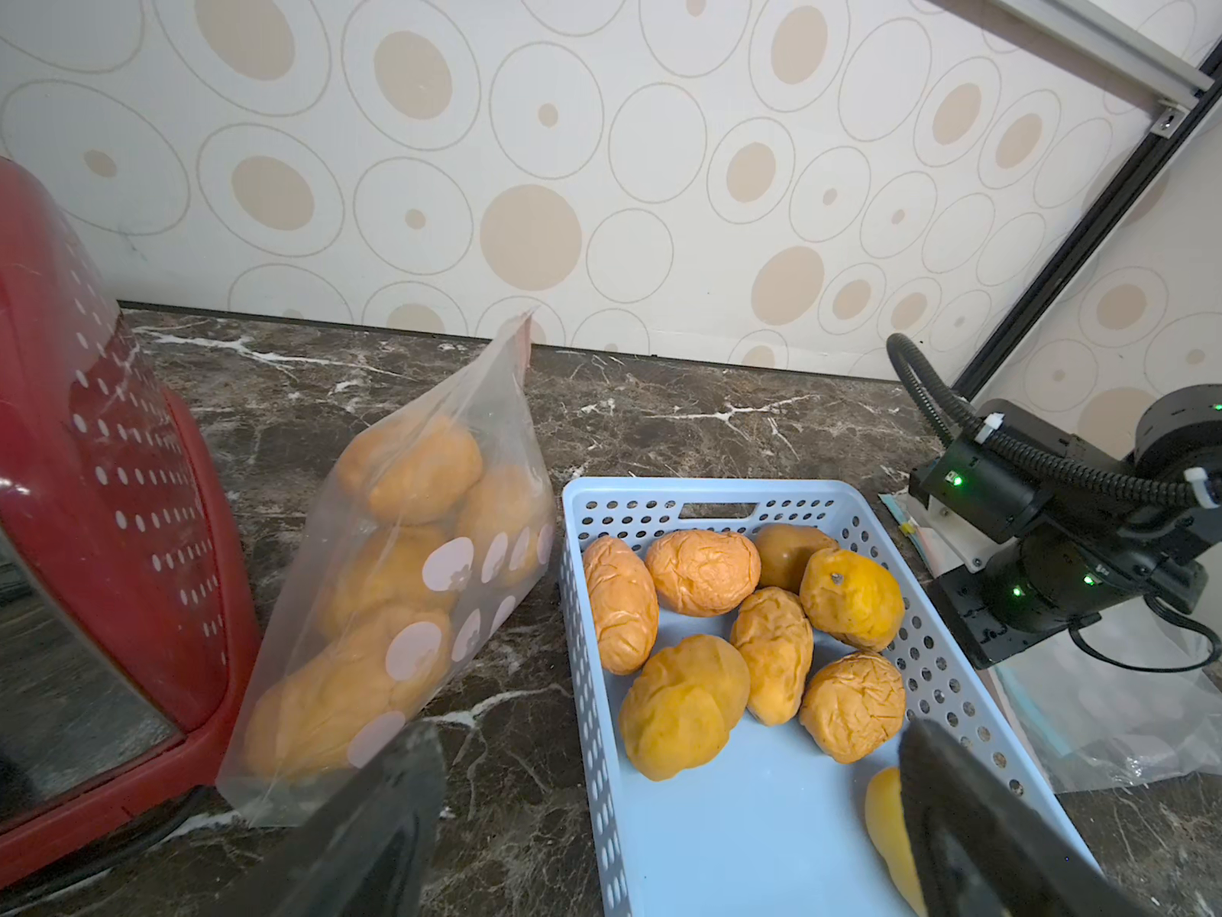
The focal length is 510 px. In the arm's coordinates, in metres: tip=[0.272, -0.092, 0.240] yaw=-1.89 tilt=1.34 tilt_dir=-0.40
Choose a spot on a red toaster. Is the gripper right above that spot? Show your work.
Red toaster: at (98, 606)
Going straight down, the gripper lands: below the image
Offset right in the image ≈ -0.163 m
Offset up in the image ≈ 0.058 m
Image right, in the arm's axes = (cos(yaw), sin(yaw)) = (cos(-1.89), sin(-1.89)) = (-0.314, -0.949)
Image up, in the arm's axes = (-sin(yaw), cos(yaw)) = (0.949, -0.314)
Move = offset right × image right + offset up × image up = -0.163 × (-0.314, -0.949) + 0.058 × (0.949, -0.314) = (0.106, 0.136) m
Goal = tip + move = (0.272, -0.092) + (0.106, 0.136) = (0.378, 0.044) m
Length of the move = √(0.106² + 0.136²) = 0.172 m
Lined up (within 0.02 m)? 0.172 ≥ 0.02, so no
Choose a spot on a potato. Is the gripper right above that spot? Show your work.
Potato: at (770, 632)
Going straight down, the gripper lands: below the image
Offset right in the image ≈ 0.130 m
Offset up in the image ≈ 0.151 m
Image right, in the arm's axes = (cos(yaw), sin(yaw)) = (cos(-1.89), sin(-1.89)) = (-0.314, -0.949)
Image up, in the arm's axes = (-sin(yaw), cos(yaw)) = (0.949, -0.314)
Move = offset right × image right + offset up × image up = 0.130 × (-0.314, -0.949) + 0.151 × (0.949, -0.314) = (0.102, -0.171) m
Goal = tip + move = (0.272, -0.092) + (0.102, -0.171) = (0.374, -0.263) m
Length of the move = √(0.102² + (-0.171)²) = 0.199 m
Lined up (within 0.02 m)? 0.199 ≥ 0.02, so no
